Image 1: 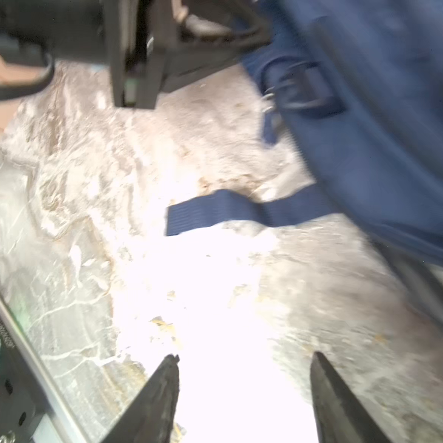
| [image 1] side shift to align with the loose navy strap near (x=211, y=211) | 0.023 metres to the left. |
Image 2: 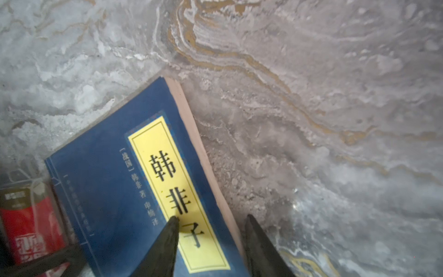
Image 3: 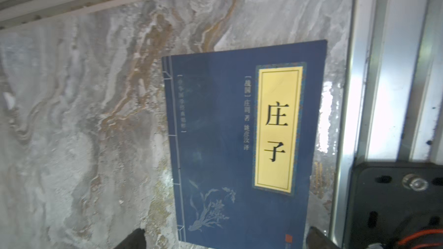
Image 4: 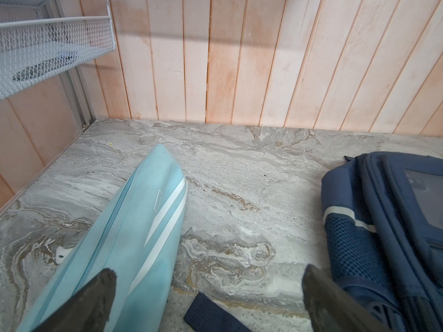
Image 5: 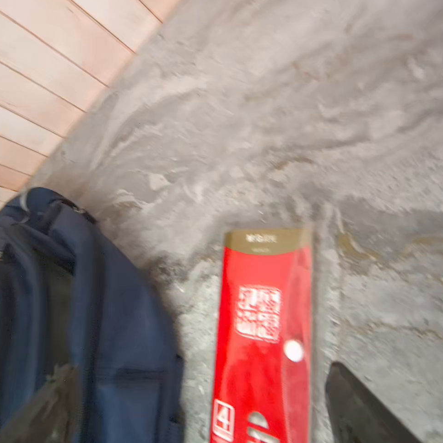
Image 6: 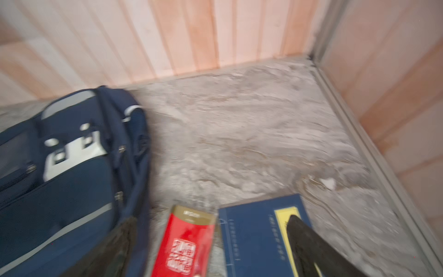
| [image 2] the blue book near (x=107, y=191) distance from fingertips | 0.072 metres. |
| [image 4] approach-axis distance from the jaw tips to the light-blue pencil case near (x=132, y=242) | 0.050 metres. |
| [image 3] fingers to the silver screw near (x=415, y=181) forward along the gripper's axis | 0.035 metres. |
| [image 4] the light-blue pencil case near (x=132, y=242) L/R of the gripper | Left. |
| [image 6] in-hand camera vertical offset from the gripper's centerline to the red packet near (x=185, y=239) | 0.158 metres down. |
